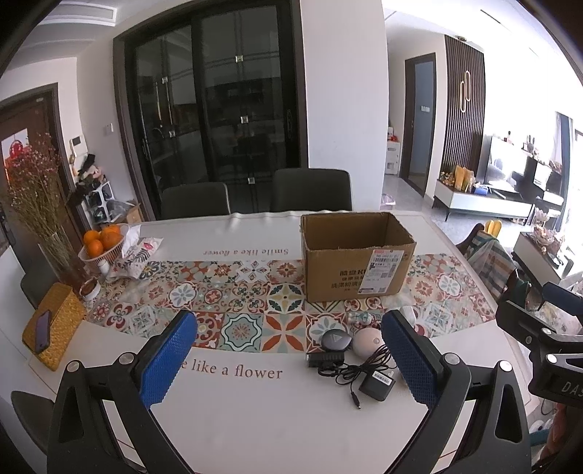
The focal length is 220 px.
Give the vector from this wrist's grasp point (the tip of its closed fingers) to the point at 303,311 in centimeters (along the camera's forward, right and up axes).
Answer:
(36.1, 3.2, -10.8)

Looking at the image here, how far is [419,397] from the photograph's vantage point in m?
0.063

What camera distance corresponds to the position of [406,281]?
0.538m

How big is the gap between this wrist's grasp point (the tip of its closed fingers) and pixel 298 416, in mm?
302

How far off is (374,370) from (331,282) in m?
0.204

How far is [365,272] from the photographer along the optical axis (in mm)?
451

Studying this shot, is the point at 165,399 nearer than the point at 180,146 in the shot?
Yes

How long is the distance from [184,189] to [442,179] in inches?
107.54

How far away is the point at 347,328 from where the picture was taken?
17.49 inches

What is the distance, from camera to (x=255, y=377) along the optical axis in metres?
0.365

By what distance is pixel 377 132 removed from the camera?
4.587 ft

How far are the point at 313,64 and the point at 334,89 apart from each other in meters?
0.233

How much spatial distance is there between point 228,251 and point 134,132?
5.734 ft

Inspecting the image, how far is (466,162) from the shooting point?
206.9 centimetres

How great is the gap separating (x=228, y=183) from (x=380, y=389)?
5.909ft

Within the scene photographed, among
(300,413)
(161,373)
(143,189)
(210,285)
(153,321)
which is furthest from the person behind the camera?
(143,189)

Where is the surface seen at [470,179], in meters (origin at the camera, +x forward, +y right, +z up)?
(1.876, 2.096, 0.787)

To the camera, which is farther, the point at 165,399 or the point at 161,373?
the point at 165,399

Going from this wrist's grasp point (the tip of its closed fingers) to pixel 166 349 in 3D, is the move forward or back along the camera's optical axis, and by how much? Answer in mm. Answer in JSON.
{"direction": "back", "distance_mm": 54}

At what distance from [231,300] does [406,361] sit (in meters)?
0.494

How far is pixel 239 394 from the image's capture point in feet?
1.104

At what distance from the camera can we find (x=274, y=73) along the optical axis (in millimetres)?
1255

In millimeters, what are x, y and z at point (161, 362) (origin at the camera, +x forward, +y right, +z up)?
(71, -52, -46)

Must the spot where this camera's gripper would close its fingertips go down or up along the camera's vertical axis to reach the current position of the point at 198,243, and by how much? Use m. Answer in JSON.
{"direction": "up", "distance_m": 0.051}

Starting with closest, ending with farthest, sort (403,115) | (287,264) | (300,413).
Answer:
(300,413) → (287,264) → (403,115)

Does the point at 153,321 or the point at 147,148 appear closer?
the point at 153,321

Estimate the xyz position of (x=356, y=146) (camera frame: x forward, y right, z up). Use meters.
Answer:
(1.472, 0.494, 0.747)
